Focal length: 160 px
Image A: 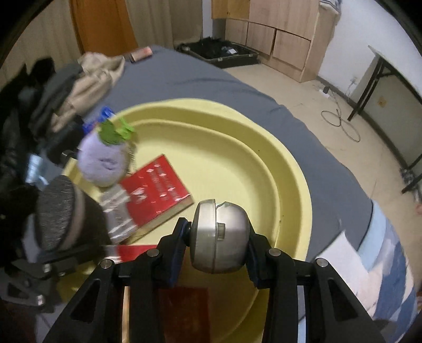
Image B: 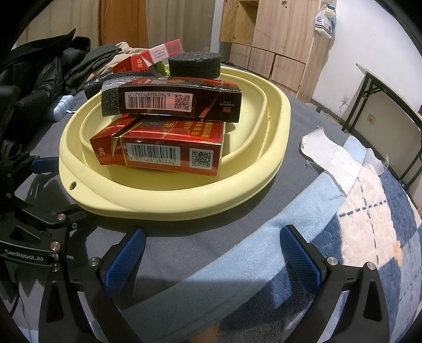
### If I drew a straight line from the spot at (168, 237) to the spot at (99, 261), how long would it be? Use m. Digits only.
0.058

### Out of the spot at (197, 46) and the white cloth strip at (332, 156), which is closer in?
white cloth strip at (332, 156)

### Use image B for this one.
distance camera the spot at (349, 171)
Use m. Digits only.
0.134

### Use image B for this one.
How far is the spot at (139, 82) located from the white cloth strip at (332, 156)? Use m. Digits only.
0.207

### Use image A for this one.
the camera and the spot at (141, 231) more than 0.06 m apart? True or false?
true

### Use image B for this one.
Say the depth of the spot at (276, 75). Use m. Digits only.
1.359

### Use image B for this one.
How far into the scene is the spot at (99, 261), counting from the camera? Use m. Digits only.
0.063

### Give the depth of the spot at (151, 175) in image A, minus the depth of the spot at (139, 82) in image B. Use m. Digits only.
0.065

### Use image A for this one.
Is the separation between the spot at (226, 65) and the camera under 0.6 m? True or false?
false

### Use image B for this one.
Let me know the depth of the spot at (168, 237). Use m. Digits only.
0.115

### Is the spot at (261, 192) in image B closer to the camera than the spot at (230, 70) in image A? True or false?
true

